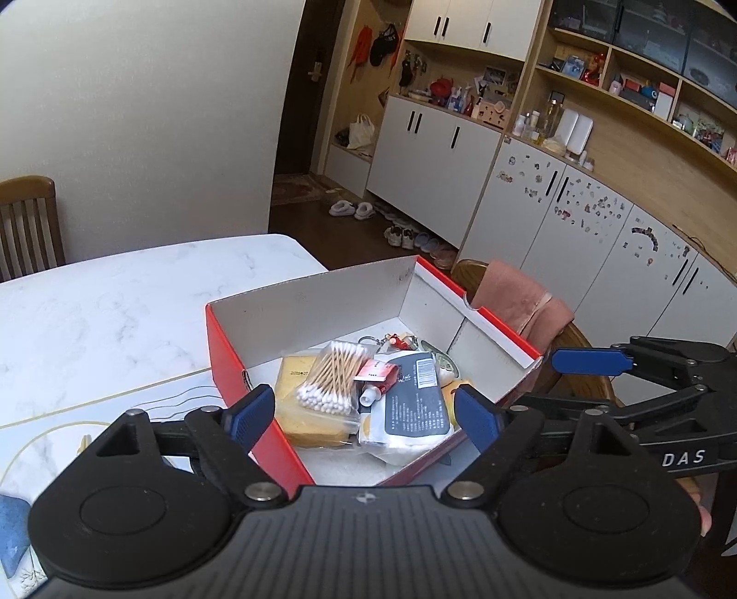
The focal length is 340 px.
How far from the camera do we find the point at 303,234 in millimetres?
2246

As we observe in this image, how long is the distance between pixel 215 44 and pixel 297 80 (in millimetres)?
1967

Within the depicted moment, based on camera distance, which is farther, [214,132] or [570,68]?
[570,68]

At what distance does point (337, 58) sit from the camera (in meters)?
2.416

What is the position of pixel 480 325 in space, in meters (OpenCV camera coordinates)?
(0.135, 0.021, 0.390)

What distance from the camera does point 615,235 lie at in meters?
1.327

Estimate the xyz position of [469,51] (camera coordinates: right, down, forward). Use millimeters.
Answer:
(665, -1626, 1674)

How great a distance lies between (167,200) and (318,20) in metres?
2.337

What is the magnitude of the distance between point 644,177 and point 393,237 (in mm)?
1706

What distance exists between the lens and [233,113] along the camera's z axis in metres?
1.024

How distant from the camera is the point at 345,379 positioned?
307 mm

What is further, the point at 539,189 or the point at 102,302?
the point at 539,189

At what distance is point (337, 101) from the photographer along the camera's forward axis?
2.658m

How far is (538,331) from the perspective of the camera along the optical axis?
0.580m

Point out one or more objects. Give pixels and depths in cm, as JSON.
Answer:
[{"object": "small red-and-white tube", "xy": [376, 380], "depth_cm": 30.0}, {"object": "dark barcoded pouch", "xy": [415, 401], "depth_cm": 31.3}, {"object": "yellow packet", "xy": [295, 406], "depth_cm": 31.5}]

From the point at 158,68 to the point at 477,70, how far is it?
82.19 inches

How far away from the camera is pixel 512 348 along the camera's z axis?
36.2 centimetres

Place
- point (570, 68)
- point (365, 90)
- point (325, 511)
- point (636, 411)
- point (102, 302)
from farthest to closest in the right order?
point (365, 90) > point (570, 68) > point (102, 302) > point (636, 411) > point (325, 511)
